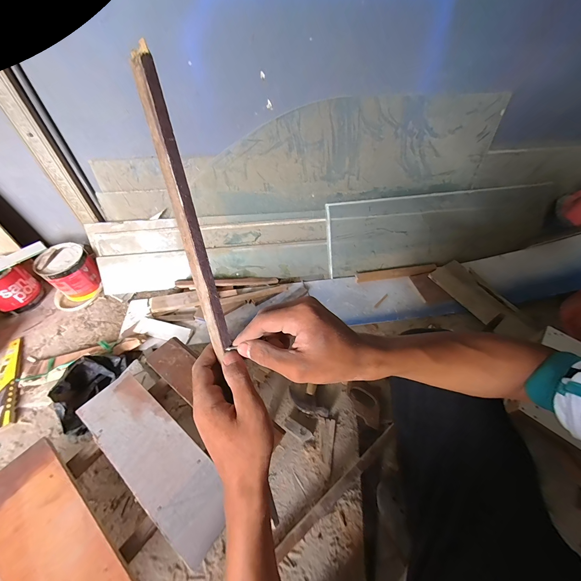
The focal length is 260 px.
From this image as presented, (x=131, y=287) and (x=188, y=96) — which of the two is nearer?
(x=188, y=96)

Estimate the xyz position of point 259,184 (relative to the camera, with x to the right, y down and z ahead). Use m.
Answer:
(-0.112, -0.378, 0.918)

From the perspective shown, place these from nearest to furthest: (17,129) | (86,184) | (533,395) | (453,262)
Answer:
(533,395) → (17,129) → (86,184) → (453,262)

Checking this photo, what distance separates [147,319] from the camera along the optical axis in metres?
0.90

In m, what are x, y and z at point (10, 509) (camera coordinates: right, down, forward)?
(-0.454, 0.355, 0.419)

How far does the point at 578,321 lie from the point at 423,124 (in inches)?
39.04

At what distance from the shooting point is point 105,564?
14.93 inches

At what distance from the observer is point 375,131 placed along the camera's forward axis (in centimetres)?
85.2

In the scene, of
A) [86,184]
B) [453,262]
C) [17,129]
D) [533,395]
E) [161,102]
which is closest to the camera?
[161,102]

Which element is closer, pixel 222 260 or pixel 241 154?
pixel 241 154

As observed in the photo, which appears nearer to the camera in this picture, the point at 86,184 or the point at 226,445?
the point at 226,445

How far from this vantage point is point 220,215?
967 mm

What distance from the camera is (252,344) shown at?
24.5 cm

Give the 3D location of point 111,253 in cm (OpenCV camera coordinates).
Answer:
(-66.6, -13.9, 95.9)

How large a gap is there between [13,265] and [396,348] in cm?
124.1

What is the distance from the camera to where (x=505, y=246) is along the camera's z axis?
1243 millimetres

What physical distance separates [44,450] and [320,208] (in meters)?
0.98

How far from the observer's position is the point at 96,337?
2.907 ft

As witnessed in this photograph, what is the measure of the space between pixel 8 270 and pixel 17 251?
0.258 ft

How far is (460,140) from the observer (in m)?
0.92

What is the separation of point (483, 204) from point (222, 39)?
1.17m

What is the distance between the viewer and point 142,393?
548 mm

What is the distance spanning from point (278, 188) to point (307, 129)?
0.21 metres
